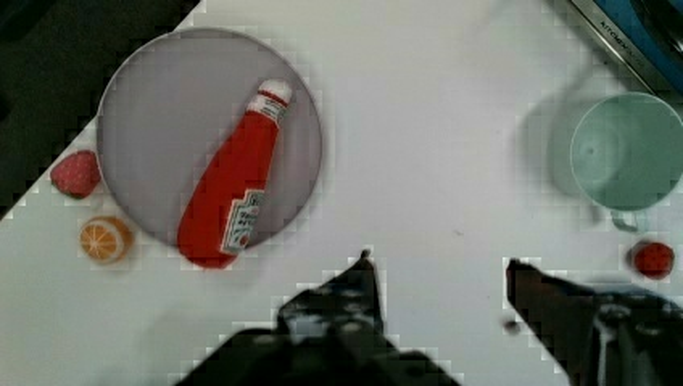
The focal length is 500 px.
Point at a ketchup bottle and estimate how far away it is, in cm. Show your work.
Position in the image: (200, 237)
Edge pixels: (198, 265), (283, 83)
Size in pixels = √((283 − 198)² + (265 − 83)²) = 201 px
Actual size ≈ 21.6 cm
Depth = focal length × actual size ÷ size in pixels = 500 × 21.6 ÷ 201 = 53.7 cm
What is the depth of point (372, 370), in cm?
8.3
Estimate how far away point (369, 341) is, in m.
0.101
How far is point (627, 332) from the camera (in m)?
0.113
